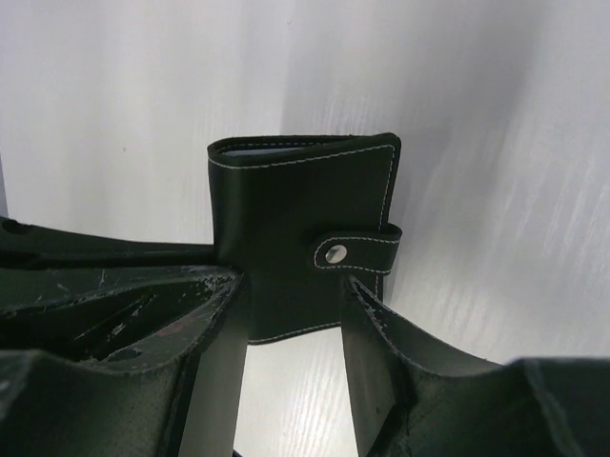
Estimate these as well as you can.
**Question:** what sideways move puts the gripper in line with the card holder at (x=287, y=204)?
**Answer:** 3 mm left

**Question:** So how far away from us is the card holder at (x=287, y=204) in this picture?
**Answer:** ~145 mm

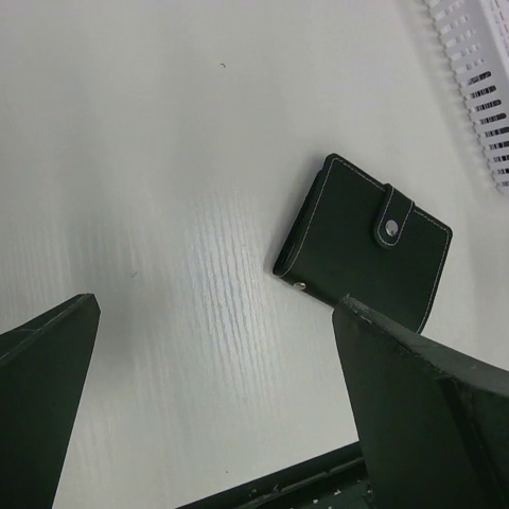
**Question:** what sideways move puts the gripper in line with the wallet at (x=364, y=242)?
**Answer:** 87 mm right

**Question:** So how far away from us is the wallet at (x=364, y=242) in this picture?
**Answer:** ~238 mm

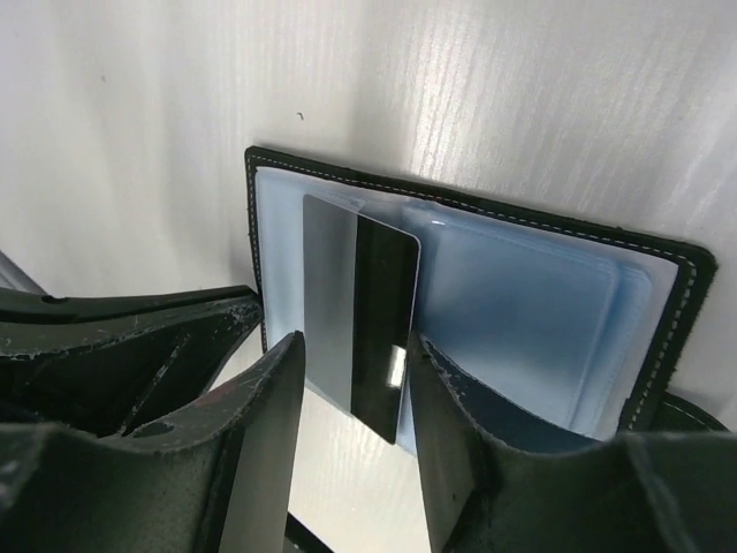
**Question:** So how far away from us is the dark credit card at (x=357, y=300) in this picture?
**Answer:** ~165 mm

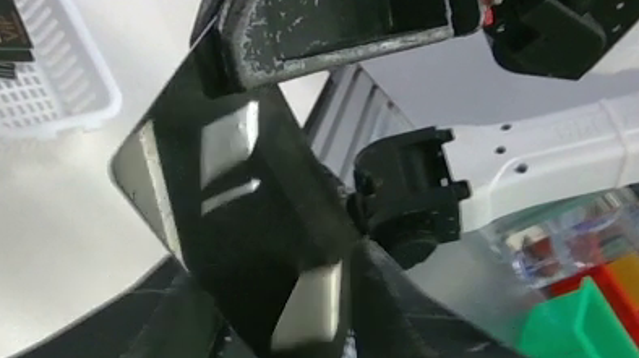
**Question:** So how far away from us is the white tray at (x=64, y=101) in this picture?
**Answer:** ~437 mm

